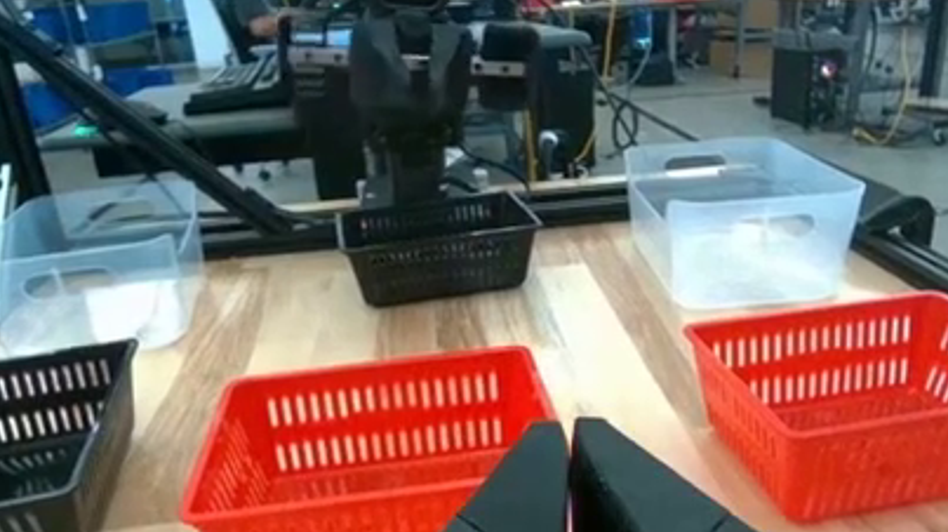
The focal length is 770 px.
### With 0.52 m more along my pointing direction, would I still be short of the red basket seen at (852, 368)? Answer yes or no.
no

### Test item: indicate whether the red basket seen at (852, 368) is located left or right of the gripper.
From what I can see, right.

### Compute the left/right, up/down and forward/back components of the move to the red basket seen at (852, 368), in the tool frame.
It's 0.185 m to the right, 0.113 m down and 0.291 m forward.

